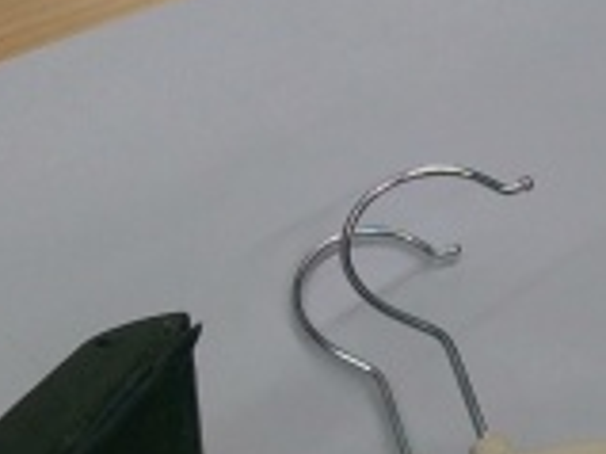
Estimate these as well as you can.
From where this photo was taken, how far away is the point at (512, 371)? Answer in mm. No need to be exact. Answer: 222
distance from the point at (512, 371) to the point at (66, 196)? Answer in mm. No need to be exact. Answer: 143
Which is the more faraway one, the point at (463, 345) or the point at (108, 135)? Answer: point at (108, 135)
I need the actual distance from the point at (463, 345) to the point at (203, 207), not the on-screen one. Answer in mm. No need to be exact. Answer: 90
Between the point at (108, 135) and the point at (287, 326), what's the distance? Answer in mm. No need to be exact. Answer: 93
Estimate the camera's range to the point at (485, 242). Answer in mm. No need to be exact. Answer: 253
What's the distance to the point at (66, 196) from the camera position? Answer in mm. No need to be exact. Answer: 263
